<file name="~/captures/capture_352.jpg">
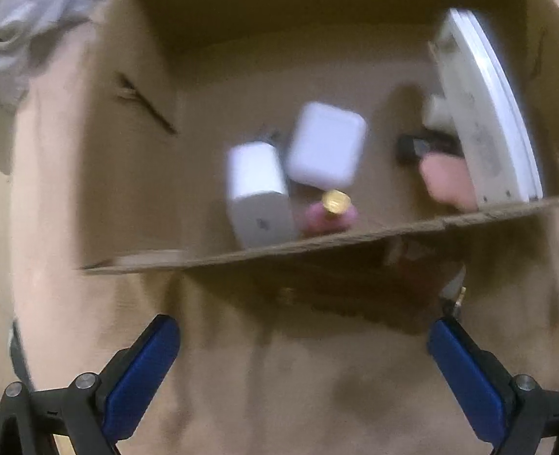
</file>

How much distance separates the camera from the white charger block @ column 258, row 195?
133 millimetres
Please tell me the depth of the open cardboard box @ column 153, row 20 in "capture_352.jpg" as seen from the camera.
158 millimetres
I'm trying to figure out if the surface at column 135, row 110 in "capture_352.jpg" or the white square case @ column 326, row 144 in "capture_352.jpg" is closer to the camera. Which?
The surface at column 135, row 110 in "capture_352.jpg"
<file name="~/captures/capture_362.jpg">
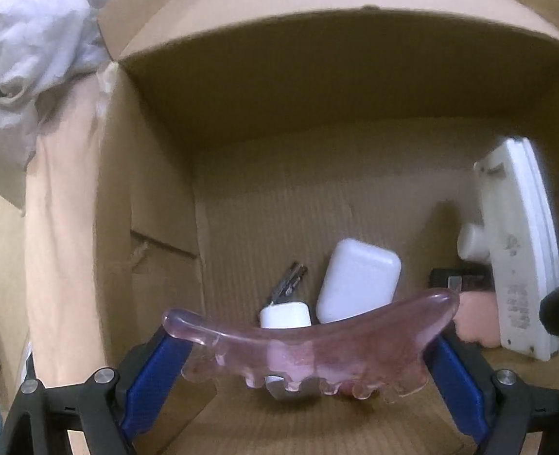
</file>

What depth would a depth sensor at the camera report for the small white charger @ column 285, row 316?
146 millimetres
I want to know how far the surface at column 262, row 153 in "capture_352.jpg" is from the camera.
152 millimetres
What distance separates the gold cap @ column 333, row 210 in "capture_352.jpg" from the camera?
123 millimetres
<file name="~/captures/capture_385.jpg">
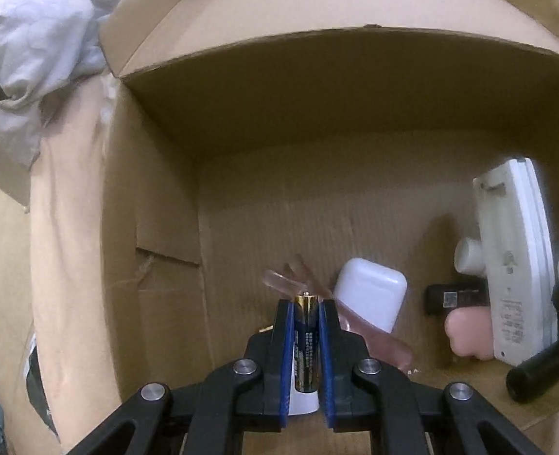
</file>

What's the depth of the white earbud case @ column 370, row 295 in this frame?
167 millimetres
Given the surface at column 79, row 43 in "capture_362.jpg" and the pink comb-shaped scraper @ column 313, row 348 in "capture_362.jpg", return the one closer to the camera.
The pink comb-shaped scraper @ column 313, row 348 in "capture_362.jpg"
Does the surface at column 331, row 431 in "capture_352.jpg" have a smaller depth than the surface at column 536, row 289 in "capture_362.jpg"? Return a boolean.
False
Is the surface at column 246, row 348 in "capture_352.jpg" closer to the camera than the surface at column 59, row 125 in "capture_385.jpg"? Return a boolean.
True
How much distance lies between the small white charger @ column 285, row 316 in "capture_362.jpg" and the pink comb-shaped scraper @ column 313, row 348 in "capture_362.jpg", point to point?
58 millimetres
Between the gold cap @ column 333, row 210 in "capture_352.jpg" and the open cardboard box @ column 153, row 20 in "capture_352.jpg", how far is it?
179 millimetres
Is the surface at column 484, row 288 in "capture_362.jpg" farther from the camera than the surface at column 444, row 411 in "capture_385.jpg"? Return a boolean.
True
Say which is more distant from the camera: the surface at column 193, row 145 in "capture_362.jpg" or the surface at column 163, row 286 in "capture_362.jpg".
The surface at column 193, row 145 in "capture_362.jpg"
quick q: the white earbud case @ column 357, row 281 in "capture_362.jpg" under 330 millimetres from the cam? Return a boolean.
True
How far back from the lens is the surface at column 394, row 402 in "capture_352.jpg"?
139 millimetres
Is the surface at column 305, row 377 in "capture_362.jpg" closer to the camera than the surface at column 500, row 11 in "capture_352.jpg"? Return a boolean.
True
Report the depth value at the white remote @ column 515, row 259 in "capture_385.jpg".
122 millimetres
